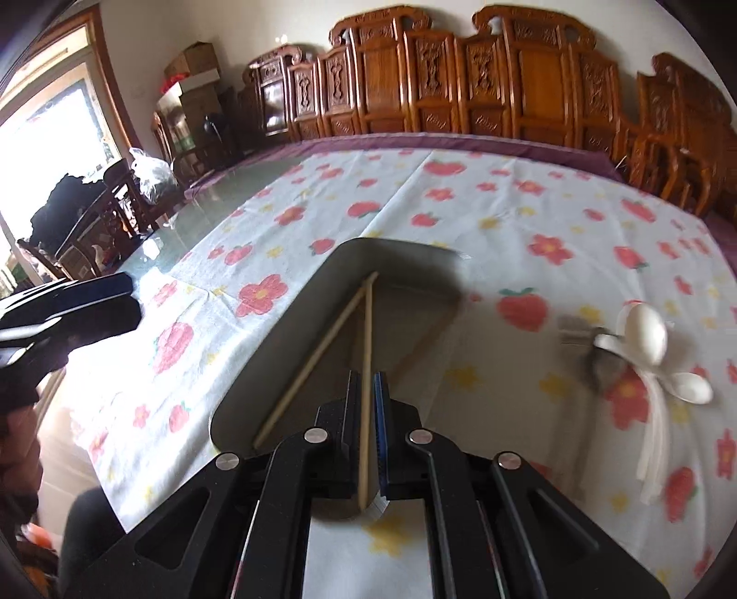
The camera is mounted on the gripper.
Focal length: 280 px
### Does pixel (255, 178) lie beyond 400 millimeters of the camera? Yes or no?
Yes

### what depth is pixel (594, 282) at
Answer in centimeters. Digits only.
22.8

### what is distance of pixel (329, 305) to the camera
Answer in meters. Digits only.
0.252

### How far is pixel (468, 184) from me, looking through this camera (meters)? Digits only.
0.403

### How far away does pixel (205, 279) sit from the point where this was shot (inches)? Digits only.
14.6

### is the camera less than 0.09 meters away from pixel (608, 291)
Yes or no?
No

